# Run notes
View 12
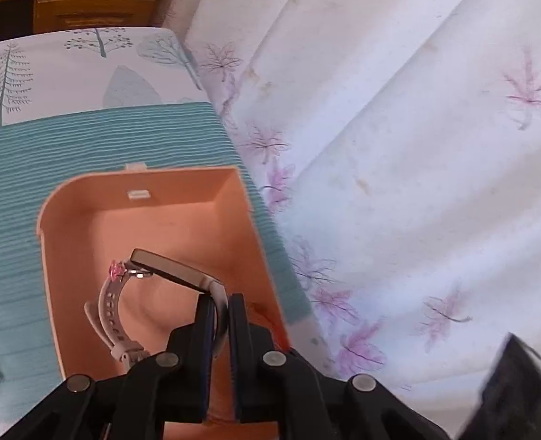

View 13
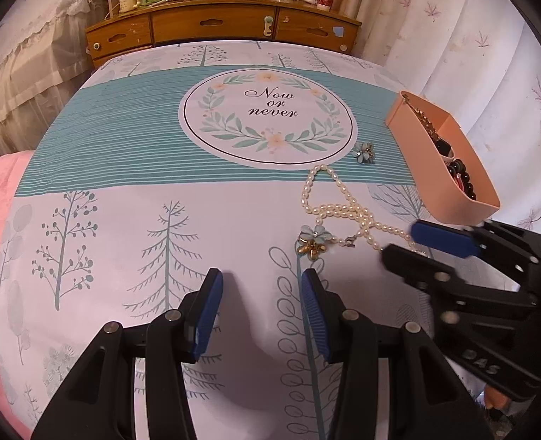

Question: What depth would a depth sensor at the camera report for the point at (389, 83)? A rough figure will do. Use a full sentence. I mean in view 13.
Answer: The range from the camera to the point at (389, 83) is 33 cm.

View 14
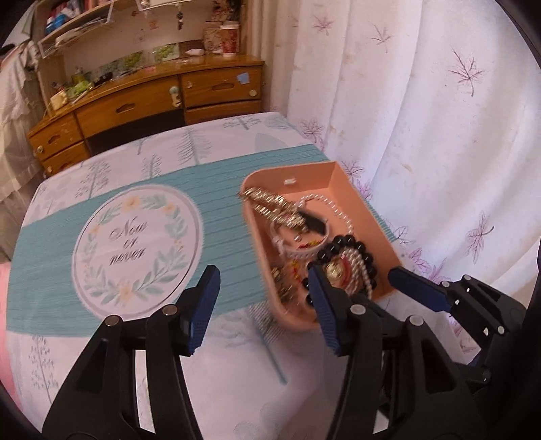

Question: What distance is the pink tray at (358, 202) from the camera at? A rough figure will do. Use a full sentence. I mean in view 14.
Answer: The pink tray at (358, 202) has a depth from the camera of 22 cm.

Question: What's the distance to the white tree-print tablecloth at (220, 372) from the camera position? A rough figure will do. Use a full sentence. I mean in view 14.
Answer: The range from the camera to the white tree-print tablecloth at (220, 372) is 14 cm.

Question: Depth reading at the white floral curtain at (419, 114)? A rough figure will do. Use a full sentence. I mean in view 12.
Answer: From the lens, the white floral curtain at (419, 114) is about 23 cm away.

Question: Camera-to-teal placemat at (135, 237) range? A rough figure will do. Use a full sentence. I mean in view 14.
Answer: The teal placemat at (135, 237) appears at a camera distance of 22 cm.

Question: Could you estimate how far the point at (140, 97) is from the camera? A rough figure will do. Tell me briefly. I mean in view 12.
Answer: The depth at the point at (140, 97) is 24 cm.

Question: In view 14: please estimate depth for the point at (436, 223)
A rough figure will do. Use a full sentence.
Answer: From the lens, the point at (436, 223) is about 27 cm away.

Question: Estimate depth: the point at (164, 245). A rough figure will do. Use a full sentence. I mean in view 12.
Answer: The range from the camera to the point at (164, 245) is 19 cm.

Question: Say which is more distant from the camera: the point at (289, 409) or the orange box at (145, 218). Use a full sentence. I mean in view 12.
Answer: When the point at (289, 409) and the orange box at (145, 218) are compared by camera distance, the farther is the orange box at (145, 218).

